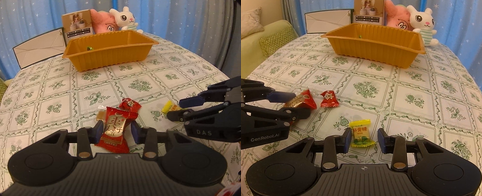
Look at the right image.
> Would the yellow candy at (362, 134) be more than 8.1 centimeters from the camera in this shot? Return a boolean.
True
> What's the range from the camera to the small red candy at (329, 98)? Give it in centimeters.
Roughly 20.0 centimeters.
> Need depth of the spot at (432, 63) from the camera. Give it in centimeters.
That's 32.6 centimeters.
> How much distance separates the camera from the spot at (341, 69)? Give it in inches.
11.5 inches or so.
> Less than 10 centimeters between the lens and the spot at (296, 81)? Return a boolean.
False
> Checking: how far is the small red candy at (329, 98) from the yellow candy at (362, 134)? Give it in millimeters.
I get 89 millimeters.
